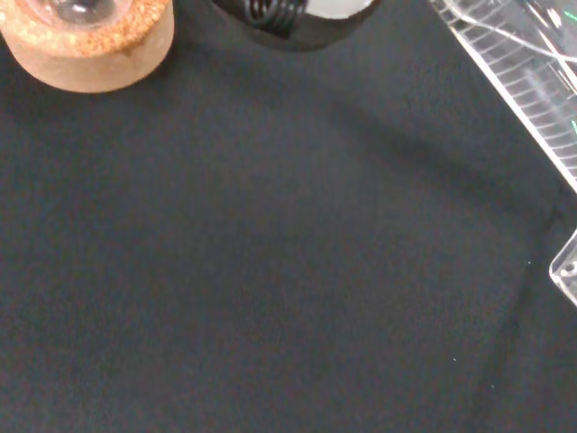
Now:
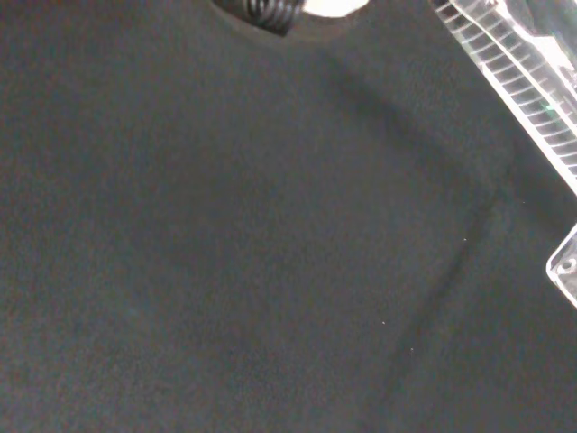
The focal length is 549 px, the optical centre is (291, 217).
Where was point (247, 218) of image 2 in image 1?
[292, 265]
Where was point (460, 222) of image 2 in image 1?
[519, 246]
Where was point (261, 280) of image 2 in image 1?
[315, 326]
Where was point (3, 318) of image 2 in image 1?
[65, 386]
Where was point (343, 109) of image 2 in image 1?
[373, 152]
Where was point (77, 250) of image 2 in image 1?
[132, 312]
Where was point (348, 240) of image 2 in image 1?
[400, 276]
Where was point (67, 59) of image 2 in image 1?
[113, 143]
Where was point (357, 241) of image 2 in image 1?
[410, 276]
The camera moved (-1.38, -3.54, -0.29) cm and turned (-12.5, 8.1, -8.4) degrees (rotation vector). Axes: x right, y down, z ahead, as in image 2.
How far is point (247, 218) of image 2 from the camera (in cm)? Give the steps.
Match in image 1: (292, 265)
Lens distortion: small
Corrected for the turn = (292, 265) rotated by (12.5, -8.1, 8.4) degrees = (215, 139)
Parallax in y = 139 - 218 = -79 px
Pixels from centre = 139 - 217 = -78 px
Depth = (focal length * move down - pixels from centre * move ahead) / parallax = (549 * (-3.54) - (-78) * (-0.29)) / (-79) = (-1943.46 - 22.62) / (-79) = -1966.08 / (-79) = 24.9 cm
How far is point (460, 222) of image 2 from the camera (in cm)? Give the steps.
Match in image 1: (519, 246)
Lens distortion: small
Corrected for the turn = (519, 246) rotated by (12.5, -8.1, 8.4) degrees = (436, 153)
Parallax in y = 153 - 222 = -69 px
Pixels from centre = 153 - 217 = -64 px
Depth = (focal length * move down - pixels from centre * move ahead) / parallax = (549 * (-3.54) - (-64) * (-0.29)) / (-69) = (-1943.46 - 18.56) / (-69) = -1962.02 / (-69) = 28.4 cm
